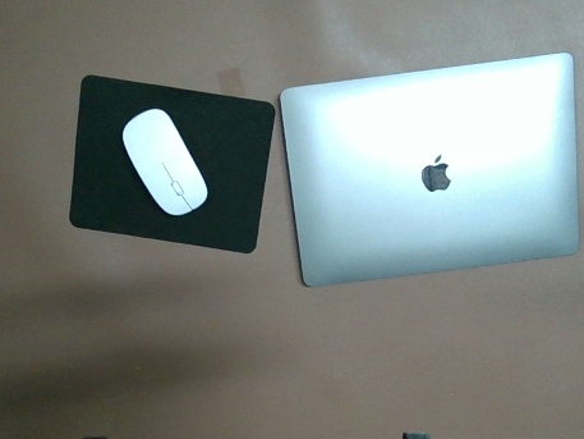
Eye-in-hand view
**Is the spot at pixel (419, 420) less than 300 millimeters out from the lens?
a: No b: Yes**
a

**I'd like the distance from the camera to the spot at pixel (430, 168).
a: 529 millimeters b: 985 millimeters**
a

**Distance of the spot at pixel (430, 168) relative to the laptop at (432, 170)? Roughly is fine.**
4 millimeters

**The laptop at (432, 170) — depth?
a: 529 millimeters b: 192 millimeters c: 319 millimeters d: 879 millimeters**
a

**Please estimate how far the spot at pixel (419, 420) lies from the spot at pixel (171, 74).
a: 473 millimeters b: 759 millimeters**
a

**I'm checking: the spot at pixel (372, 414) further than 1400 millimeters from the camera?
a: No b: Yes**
a

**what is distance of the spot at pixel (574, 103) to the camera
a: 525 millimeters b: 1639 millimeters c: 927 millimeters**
a

